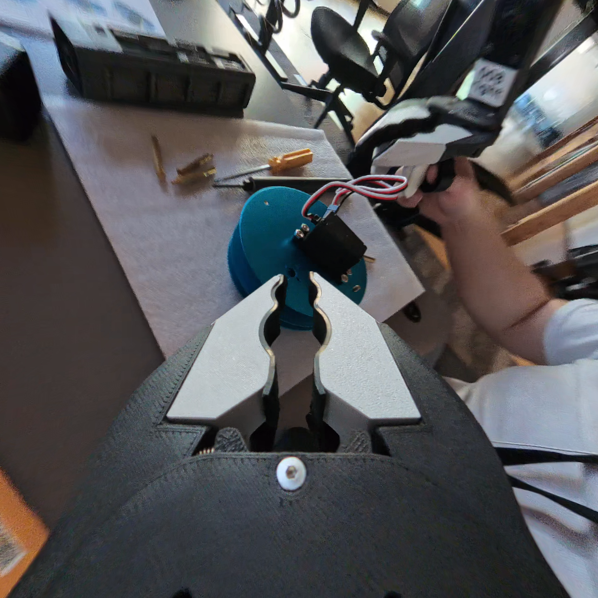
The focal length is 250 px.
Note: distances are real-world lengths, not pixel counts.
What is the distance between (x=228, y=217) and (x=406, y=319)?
232 millimetres

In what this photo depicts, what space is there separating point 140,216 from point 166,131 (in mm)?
102

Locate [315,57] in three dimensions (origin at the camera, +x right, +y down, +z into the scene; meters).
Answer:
(0.147, -2.169, 2.253)

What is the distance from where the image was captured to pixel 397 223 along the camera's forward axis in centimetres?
107.8

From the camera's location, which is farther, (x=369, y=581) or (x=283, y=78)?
(x=283, y=78)

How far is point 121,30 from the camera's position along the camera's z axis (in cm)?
20.4

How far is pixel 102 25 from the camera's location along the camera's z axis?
195 mm

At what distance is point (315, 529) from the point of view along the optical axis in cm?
4.3

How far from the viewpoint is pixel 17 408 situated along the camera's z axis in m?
0.126

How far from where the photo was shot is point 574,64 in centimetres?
465.6

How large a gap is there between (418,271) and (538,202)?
6286 mm

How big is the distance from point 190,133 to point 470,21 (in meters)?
0.603

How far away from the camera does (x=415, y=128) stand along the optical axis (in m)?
0.239

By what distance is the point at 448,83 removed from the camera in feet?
1.736

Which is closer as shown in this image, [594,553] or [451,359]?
[594,553]

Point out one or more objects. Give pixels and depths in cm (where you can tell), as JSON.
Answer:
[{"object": "orange-handled screwdriver", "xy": [291, 160], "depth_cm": 28.5}, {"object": "grey mat", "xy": [145, 210], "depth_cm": 19.5}, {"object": "black case", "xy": [155, 74], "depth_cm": 21.8}, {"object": "blue disc assembly", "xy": [268, 233], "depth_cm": 18.5}, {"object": "black servo", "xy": [333, 247], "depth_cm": 18.4}, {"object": "black rod", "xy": [297, 182]}]

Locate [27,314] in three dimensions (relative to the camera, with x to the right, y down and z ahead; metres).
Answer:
(-0.152, 0.008, 0.141)

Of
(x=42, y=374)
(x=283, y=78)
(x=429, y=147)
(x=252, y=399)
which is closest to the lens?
(x=252, y=399)
